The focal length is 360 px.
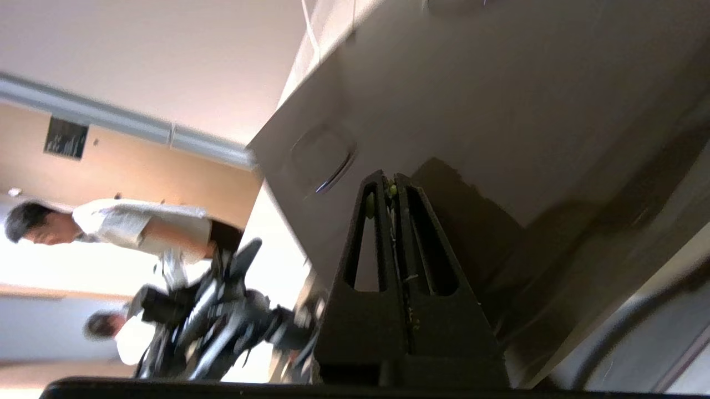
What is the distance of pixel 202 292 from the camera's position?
1.874ft

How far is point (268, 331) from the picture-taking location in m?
0.613

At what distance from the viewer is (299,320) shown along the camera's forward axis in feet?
2.115

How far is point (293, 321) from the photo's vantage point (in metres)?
0.633

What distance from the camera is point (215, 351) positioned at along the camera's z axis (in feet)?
1.897

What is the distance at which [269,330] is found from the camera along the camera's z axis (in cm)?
61.3
